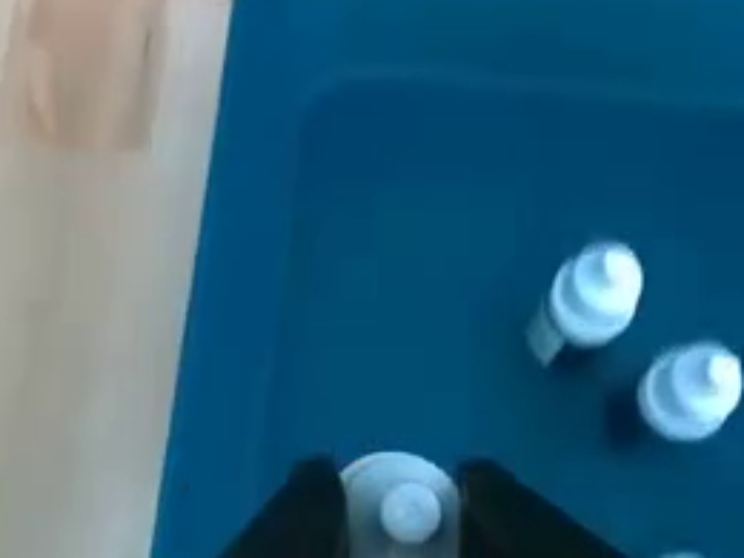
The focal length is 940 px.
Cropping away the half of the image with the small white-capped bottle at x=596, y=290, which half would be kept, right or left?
left
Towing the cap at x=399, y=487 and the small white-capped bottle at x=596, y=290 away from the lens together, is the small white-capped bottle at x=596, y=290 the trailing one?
no
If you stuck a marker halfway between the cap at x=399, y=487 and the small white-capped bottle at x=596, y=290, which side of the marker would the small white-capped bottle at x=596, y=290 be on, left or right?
right
